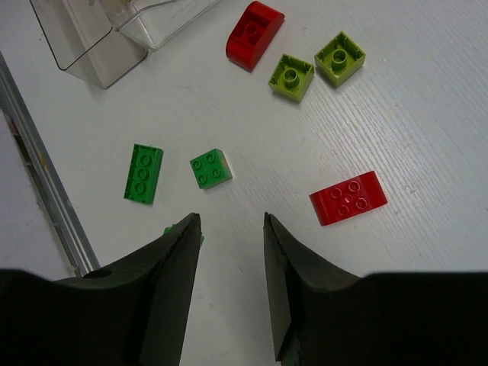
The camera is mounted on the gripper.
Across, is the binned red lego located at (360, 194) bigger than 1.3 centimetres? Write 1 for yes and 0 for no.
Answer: 1
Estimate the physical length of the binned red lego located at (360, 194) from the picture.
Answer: 6.0 centimetres
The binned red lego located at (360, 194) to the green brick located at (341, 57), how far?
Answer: 12.7 centimetres
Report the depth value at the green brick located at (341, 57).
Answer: 27.3 centimetres
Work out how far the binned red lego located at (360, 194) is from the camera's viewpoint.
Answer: 26.0 centimetres
